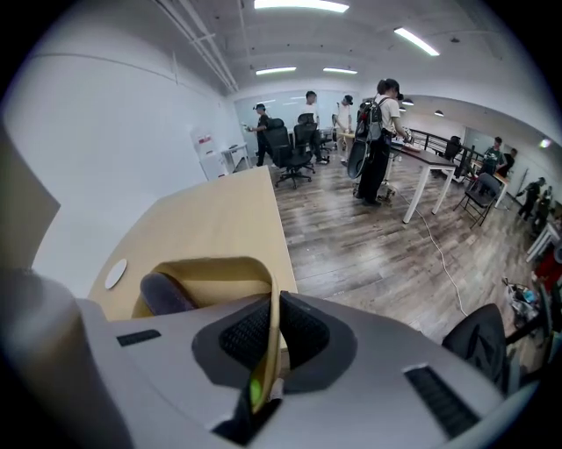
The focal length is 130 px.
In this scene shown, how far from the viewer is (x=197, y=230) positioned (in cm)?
42.0

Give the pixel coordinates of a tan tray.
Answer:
(220,262)

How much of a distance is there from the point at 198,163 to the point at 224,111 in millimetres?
2811

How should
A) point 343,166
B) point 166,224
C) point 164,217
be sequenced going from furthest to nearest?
point 343,166 → point 164,217 → point 166,224

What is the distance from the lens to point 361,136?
1.05 m

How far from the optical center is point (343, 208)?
1481mm

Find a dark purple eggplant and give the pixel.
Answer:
(164, 293)

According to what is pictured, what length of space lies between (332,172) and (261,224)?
250.2 centimetres

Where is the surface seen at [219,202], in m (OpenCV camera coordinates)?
(-0.271, -0.107, 0.555)

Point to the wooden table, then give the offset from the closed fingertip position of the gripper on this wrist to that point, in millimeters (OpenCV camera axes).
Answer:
(212, 219), offset (-246, -77, 349)

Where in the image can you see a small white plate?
[116,274]

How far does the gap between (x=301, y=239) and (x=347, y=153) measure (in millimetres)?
2612

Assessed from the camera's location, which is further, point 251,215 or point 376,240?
point 376,240

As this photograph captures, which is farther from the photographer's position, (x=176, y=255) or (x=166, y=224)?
(x=166, y=224)

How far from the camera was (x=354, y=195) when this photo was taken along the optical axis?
163.4cm

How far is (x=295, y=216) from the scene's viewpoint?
151.0 centimetres

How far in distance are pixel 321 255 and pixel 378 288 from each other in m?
0.49

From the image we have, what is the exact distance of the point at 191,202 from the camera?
62.9 centimetres

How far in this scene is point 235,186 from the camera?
664mm

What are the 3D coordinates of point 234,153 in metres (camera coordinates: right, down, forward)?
(-1.343, -2.090, 3.418)

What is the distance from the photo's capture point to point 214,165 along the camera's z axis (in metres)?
1.71
